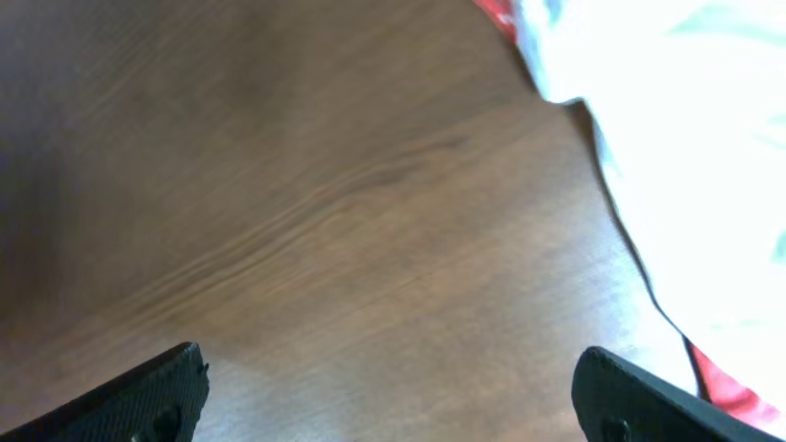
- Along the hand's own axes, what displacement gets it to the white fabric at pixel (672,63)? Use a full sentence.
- For the jaws to reach the white fabric, they need to travel 167 millimetres to the right, 58 millimetres up and 182 millimetres forward.
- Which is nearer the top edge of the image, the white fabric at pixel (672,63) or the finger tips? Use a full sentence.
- The white fabric at pixel (672,63) is closer to the top edge than the finger tips.
